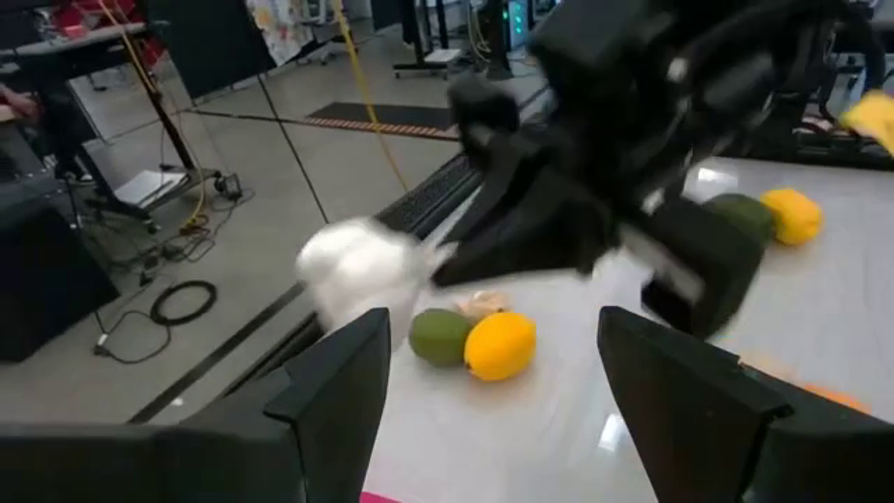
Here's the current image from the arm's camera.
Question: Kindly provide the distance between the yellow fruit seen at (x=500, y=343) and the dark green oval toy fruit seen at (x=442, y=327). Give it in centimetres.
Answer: 5.5 centimetres

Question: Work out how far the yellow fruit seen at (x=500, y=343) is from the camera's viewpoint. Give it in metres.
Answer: 0.370 metres

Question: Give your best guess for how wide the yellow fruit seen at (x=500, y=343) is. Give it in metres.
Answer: 0.059 metres

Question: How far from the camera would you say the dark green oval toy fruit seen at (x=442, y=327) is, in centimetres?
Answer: 39.5 centimetres

